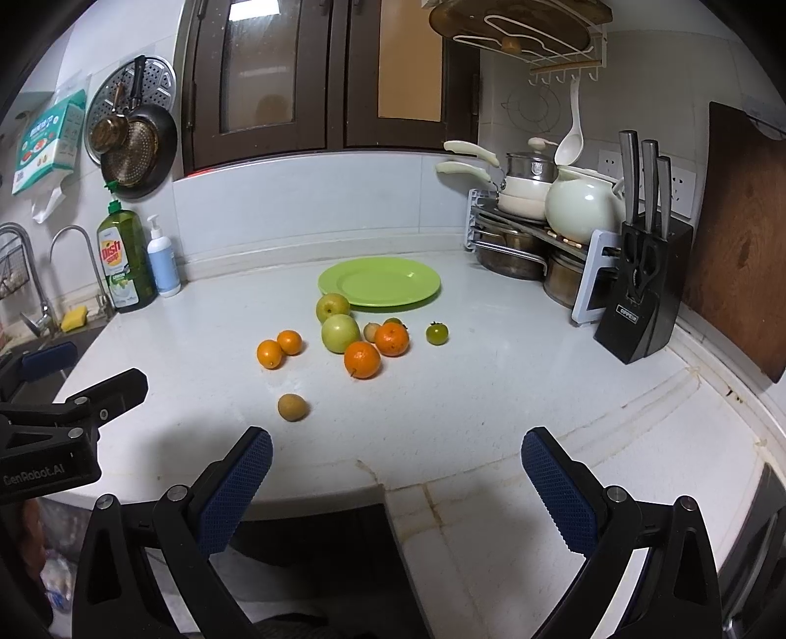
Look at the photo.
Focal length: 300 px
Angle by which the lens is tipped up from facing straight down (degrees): 60 deg
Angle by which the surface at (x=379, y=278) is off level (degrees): 2 deg
